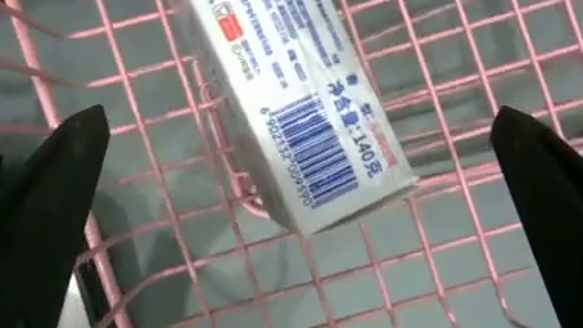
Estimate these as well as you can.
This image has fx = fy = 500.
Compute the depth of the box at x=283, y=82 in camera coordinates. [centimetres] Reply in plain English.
The distance from the camera to the box at x=283, y=82 is 17.0 cm.
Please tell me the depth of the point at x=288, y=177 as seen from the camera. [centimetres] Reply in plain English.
From the viewpoint of this photo, the point at x=288, y=177 is 16.7 cm away.
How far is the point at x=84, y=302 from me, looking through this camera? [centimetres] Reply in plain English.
From where the picture was taken, the point at x=84, y=302 is about 62.1 cm away.
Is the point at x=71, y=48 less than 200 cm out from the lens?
Yes.
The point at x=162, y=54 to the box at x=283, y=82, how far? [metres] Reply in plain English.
The actual distance between the point at x=162, y=54 and the box at x=283, y=82 is close to 0.701 m.
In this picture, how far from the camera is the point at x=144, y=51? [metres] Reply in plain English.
The estimated depth of the point at x=144, y=51 from the camera is 0.827 m.
